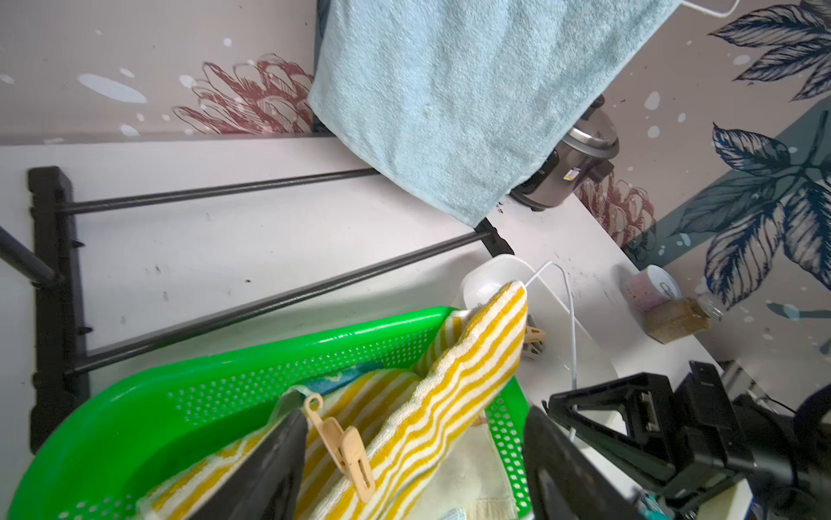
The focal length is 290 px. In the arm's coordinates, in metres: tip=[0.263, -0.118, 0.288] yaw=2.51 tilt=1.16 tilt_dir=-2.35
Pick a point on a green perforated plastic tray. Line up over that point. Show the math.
Green perforated plastic tray: at (169, 416)
Where the gripper would land: (352, 459)
Gap right in the image ~ -0.142 m
Gap up in the image ~ 0.031 m
Image right, in the arm's axes = (cos(yaw), sin(yaw)) = (cos(2.51), sin(2.51)) = (-0.807, 0.590)
Image up, in the arm's axes = (-sin(yaw), cos(yaw)) = (-0.590, -0.807)
Move = gap right * image right + gap up * image up = -0.142 * (-0.807, 0.590) + 0.031 * (-0.590, -0.807) = (0.096, -0.109) m
Goal = tip + move = (0.263, -0.118) + (0.096, -0.109) = (0.359, -0.227) m
Length of the move = sqrt(0.096**2 + (-0.109)**2) = 0.145 m
Already lined up (within 0.02 m)? 0.145 >= 0.02, so no
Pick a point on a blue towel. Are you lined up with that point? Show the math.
Blue towel: at (451, 89)
Where the gripper would land: (352, 459)
Gap right in the image ~ 0.062 m
Gap up in the image ~ 0.350 m
Image right, in the arm's axes = (cos(yaw), sin(yaw)) = (cos(2.51), sin(2.51)) = (-0.807, 0.590)
Image up, in the arm's axes = (-sin(yaw), cos(yaw)) = (-0.590, -0.807)
Move = gap right * image right + gap up * image up = 0.062 * (-0.807, 0.590) + 0.350 * (-0.590, -0.807) = (-0.257, -0.246) m
Goal = tip + move = (0.263, -0.118) + (-0.257, -0.246) = (0.006, -0.364) m
Length of the move = sqrt((-0.257)**2 + (-0.246)**2) = 0.356 m
Lined up (within 0.02 m)? 0.356 >= 0.02, so no
